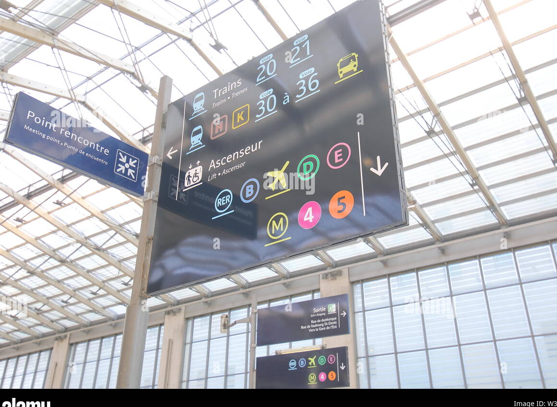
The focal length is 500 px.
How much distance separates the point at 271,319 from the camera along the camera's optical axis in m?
16.5

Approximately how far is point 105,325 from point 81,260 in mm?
6556

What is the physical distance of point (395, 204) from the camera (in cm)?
461

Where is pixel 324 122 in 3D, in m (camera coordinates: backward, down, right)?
(-5.74, -0.93, 0.52)

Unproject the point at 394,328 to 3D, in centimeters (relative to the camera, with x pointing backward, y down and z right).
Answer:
(-2276, 567, 527)

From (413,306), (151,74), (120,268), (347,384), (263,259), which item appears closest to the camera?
(263,259)

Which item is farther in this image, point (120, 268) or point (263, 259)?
point (120, 268)

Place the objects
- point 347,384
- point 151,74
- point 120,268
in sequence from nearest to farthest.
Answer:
1. point 347,384
2. point 151,74
3. point 120,268

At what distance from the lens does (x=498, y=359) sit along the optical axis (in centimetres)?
1992

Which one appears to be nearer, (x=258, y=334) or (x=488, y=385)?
(x=258, y=334)

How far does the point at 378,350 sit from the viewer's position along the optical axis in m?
22.8

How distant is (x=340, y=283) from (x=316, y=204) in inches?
799

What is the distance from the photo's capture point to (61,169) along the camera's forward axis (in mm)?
25156

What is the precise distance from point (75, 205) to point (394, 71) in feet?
59.1

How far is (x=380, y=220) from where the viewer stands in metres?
4.64

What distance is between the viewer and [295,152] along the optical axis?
5.86 meters

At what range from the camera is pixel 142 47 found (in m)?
18.5

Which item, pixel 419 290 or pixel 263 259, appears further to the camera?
pixel 419 290

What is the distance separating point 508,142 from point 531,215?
15.4 feet

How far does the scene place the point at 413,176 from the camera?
20.8m

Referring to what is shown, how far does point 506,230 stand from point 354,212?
19.1 meters

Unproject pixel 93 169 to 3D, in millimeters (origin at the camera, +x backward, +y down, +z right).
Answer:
(-7332, -497, -2670)

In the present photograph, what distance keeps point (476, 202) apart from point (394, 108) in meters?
17.6
